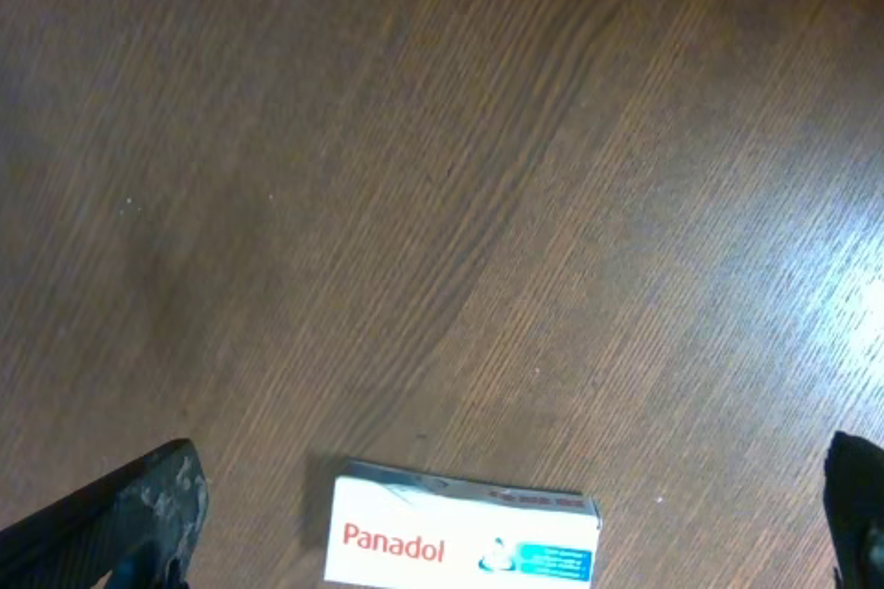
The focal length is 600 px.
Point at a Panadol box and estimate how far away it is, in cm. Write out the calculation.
Position in the image: (430, 531)
Opposite edges: (332, 519), (593, 556)
Apparent size = sqrt((593 - 332)^2 + (556 - 519)^2) = 264 px
Actual size: about 11.8 cm
Depth = focal length * actual size / apparent size = 600 * 11.8 / 264 = 26.8 cm
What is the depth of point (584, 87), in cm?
28.3
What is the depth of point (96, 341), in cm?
30.1
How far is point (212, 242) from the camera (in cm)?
29.5
